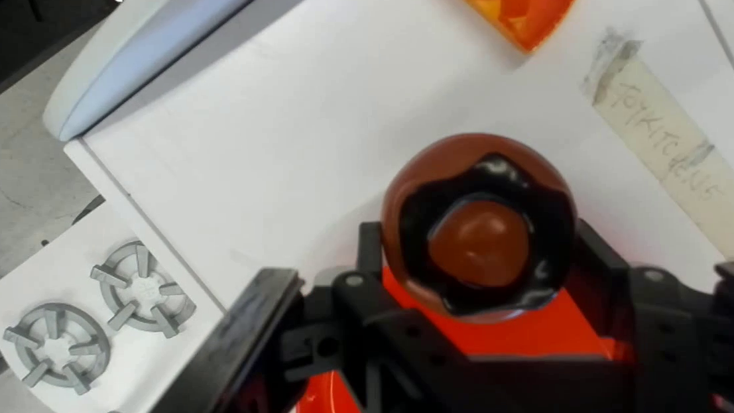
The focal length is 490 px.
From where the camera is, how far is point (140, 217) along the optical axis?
229 millimetres

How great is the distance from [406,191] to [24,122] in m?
1.231

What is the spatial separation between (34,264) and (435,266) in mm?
710

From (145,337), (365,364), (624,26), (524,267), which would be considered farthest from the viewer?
(145,337)

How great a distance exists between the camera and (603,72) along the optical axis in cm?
18.8

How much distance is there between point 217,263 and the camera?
233 millimetres

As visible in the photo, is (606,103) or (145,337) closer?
(606,103)

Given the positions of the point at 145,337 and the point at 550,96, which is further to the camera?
the point at 145,337

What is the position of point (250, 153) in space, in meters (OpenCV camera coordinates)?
(-0.051, -0.023, 0.214)

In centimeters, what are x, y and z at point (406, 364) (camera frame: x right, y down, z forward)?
(0.7, 2.8, 8.6)

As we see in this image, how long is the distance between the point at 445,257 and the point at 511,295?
0.071 ft

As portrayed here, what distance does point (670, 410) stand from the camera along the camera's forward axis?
2.79 inches

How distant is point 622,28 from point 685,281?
115 mm

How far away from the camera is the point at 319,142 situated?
0.686ft

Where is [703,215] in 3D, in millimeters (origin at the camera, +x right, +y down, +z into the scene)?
(143, 4, 201)

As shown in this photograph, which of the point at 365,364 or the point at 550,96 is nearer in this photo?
the point at 365,364

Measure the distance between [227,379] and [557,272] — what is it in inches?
3.77

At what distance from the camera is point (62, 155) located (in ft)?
3.654

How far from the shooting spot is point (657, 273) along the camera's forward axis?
121 millimetres

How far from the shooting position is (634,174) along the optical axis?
0.199 m

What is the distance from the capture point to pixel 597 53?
0.186 metres

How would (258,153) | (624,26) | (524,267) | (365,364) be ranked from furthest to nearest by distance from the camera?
(258,153) → (624,26) → (524,267) → (365,364)

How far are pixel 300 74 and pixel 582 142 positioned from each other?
0.120 m
